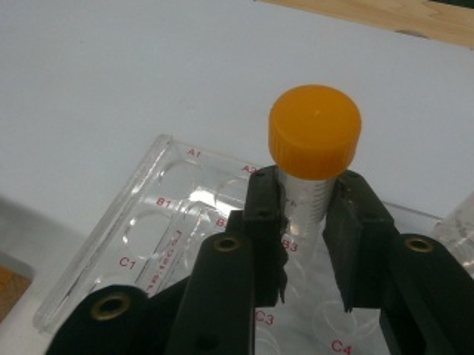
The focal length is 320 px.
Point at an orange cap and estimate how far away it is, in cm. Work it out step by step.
Position in the image: (314, 122)
Opposite edges: (315, 85), (315, 179)
Size in pixels = 179 - 85 = 94 px
Real size ~ 1.9 cm
Distance from the camera = focal length * real size / size in pixels = 320 * 1.9 / 94 = 6.5 cm
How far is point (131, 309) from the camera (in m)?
0.056
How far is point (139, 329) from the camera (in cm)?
5.4
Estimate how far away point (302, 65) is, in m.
0.262
